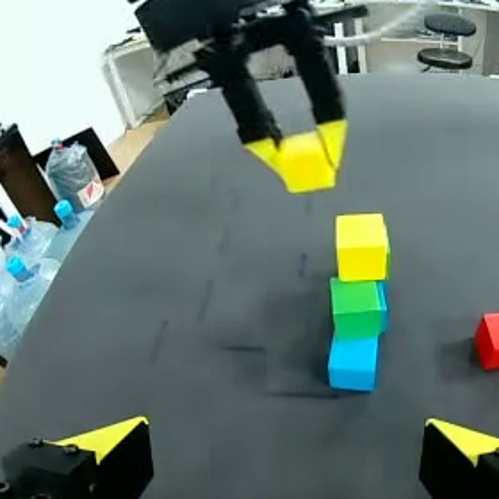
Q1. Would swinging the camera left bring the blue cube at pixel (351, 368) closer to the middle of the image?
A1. no

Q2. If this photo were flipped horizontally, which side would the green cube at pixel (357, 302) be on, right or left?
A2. left

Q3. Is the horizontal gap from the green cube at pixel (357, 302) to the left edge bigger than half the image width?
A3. yes

